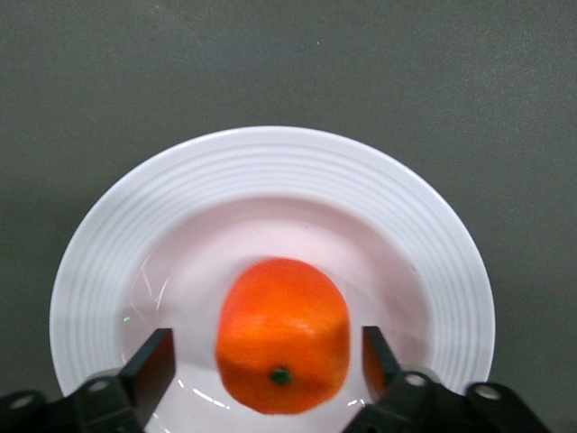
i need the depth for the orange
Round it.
13 centimeters

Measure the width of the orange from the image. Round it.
6 centimeters

